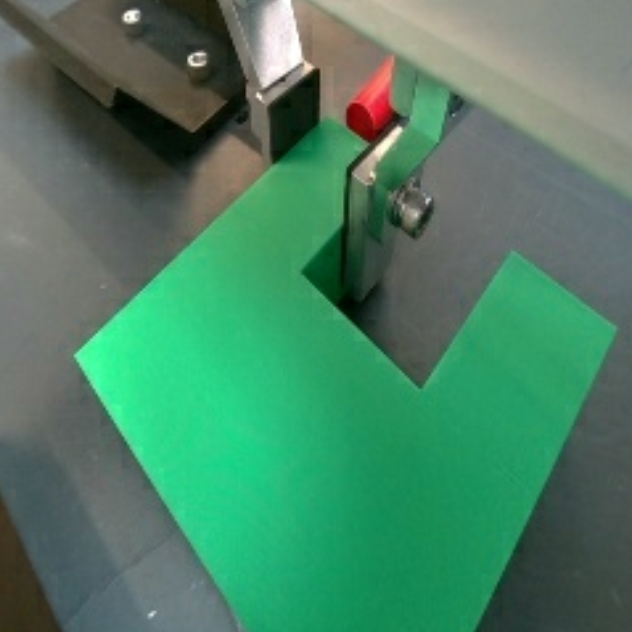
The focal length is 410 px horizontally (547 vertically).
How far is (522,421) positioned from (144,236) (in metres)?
0.141

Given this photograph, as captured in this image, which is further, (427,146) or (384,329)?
(384,329)

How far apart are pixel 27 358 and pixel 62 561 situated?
5.7cm

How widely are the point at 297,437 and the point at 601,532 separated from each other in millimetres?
88

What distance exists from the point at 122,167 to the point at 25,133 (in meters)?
0.056

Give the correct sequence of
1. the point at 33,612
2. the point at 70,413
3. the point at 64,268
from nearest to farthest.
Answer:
the point at 33,612 < the point at 70,413 < the point at 64,268

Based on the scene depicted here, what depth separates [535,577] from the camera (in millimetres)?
111

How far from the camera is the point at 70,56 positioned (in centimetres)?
15.1

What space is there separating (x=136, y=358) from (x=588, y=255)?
161mm

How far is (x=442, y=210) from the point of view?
0.167 metres

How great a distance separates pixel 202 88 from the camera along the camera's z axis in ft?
0.630

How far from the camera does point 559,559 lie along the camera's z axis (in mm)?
112

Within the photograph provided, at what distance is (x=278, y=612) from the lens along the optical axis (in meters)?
0.088

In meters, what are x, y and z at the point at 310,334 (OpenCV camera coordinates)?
(-0.002, 0.004, 0.116)

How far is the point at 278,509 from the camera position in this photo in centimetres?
9.6

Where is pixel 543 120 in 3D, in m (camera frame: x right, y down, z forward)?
(0.034, -0.022, 0.063)

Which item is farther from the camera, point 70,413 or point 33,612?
point 70,413

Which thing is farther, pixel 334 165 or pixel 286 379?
pixel 334 165

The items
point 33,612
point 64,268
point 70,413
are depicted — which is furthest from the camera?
point 64,268

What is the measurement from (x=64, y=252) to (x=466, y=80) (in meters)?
0.154

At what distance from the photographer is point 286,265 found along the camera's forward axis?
127 millimetres

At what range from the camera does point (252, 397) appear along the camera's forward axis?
0.108 metres

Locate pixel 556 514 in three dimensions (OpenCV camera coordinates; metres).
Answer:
(0.068, 0.042, 0.117)
